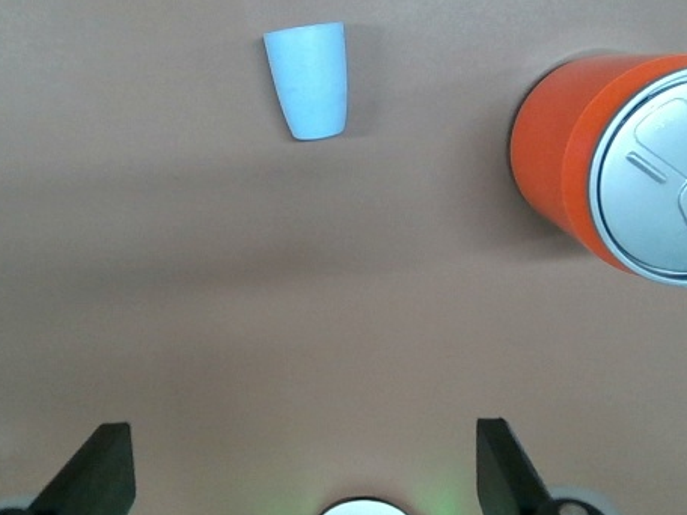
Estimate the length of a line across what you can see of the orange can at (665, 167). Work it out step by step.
Real span: about 17.1 cm
Endpoints: (665, 54), (665, 282)
Span in pixels = 282 - 54 = 228 px
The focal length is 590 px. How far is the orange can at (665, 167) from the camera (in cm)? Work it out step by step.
Distance = focal length * real span / span in pixels = 590 * 17.1 / 228 = 44.2 cm
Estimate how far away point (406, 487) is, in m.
0.736
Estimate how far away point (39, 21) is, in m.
0.605
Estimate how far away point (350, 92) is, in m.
0.613
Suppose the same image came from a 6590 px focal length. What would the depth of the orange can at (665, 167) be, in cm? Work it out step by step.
Distance = focal length * real span / span in pixels = 6590 * 17.1 / 228 = 494.3 cm
